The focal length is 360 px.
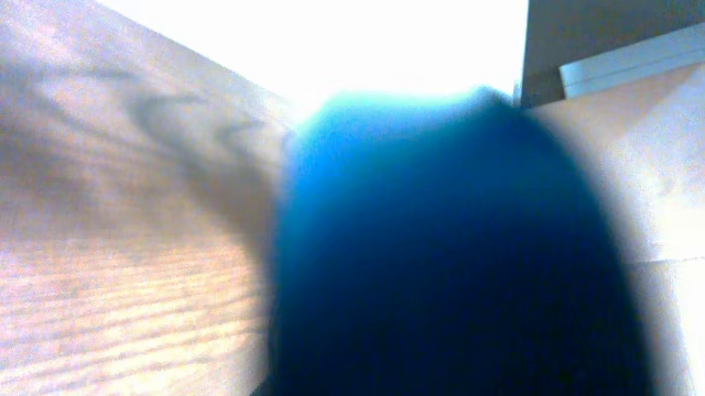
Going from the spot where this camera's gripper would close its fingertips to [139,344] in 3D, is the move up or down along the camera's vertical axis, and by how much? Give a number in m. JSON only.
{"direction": "down", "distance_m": 0.088}

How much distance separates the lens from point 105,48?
0.31 metres

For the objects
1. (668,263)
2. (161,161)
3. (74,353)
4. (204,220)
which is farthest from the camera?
(668,263)

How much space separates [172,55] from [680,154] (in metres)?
0.97

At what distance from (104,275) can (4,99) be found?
0.458ft

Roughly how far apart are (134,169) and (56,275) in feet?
0.35

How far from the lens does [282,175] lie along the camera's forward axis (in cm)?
53.6

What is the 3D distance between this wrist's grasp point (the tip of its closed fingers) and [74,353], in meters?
0.26

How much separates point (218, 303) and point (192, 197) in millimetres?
115

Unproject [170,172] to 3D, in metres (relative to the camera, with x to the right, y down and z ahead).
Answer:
(-0.184, -0.026, 0.354)

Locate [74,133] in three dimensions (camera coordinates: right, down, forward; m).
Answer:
(-0.221, -0.051, 0.278)

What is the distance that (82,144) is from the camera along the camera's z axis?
282mm

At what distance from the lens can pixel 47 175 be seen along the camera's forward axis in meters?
0.26

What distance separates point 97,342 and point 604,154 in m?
0.98

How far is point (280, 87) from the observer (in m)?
0.56

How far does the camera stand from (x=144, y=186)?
0.33 meters

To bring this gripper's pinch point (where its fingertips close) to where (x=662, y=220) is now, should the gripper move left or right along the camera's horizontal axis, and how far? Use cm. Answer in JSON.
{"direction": "right", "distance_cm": 67.6}

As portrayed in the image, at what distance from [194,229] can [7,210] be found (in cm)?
15.2

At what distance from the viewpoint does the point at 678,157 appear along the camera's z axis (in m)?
0.76

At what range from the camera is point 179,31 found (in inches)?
15.16

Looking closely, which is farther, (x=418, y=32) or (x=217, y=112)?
(x=418, y=32)

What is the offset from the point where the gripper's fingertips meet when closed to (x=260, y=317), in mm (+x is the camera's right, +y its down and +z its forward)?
(-115, 112, 339)

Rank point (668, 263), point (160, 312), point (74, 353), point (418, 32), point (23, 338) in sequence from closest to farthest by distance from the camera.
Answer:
point (23, 338), point (74, 353), point (160, 312), point (418, 32), point (668, 263)

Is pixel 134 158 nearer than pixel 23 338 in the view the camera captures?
No

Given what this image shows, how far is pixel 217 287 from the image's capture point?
1.252 ft

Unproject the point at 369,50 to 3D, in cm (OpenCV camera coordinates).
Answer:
(2.0, -21.1, 50.8)

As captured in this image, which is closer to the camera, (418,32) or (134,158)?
(134,158)
